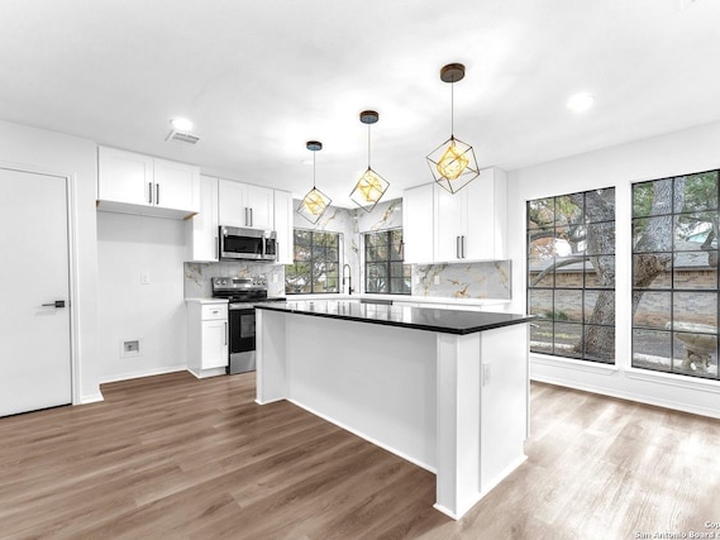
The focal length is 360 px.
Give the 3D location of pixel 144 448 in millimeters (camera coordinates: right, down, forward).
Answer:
(-1460, 1214, 2495)

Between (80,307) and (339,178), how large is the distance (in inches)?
120

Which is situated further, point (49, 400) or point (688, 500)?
point (49, 400)

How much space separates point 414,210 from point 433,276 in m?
1.04

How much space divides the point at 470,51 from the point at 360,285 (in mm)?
4851

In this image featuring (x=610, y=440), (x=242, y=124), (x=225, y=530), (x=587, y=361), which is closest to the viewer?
(x=225, y=530)

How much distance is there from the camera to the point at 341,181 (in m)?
4.77

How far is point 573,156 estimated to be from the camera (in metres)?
3.87

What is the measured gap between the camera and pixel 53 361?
10.9 ft

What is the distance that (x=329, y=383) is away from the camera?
9.52 feet

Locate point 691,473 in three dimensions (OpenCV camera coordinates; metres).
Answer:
(1.95, 1.20, 2.09)

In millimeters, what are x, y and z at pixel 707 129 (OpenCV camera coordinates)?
(2994, -1207, 3052)

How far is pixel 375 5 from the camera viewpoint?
68.4 inches

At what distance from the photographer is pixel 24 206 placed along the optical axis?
3.20 m

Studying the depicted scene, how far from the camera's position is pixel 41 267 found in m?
3.27

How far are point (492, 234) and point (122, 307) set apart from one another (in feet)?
14.4

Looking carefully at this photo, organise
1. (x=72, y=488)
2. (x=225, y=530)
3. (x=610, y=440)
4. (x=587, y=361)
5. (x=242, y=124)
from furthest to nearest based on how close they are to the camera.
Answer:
1. (x=587, y=361)
2. (x=242, y=124)
3. (x=610, y=440)
4. (x=72, y=488)
5. (x=225, y=530)

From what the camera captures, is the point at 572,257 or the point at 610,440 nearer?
the point at 610,440

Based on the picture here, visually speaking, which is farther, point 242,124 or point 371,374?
point 242,124

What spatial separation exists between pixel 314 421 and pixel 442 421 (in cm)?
141

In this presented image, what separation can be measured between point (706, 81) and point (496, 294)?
276cm

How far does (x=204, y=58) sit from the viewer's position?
219 centimetres

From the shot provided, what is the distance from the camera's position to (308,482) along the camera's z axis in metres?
2.06
